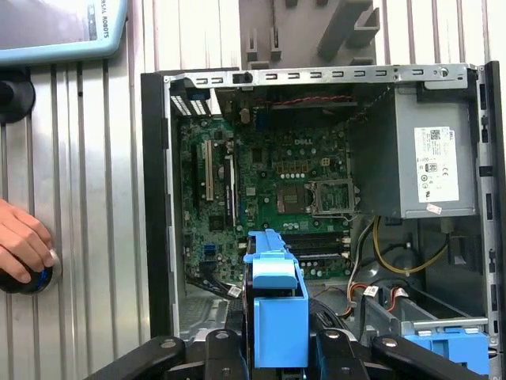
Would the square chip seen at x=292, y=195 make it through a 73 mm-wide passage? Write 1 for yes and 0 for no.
1
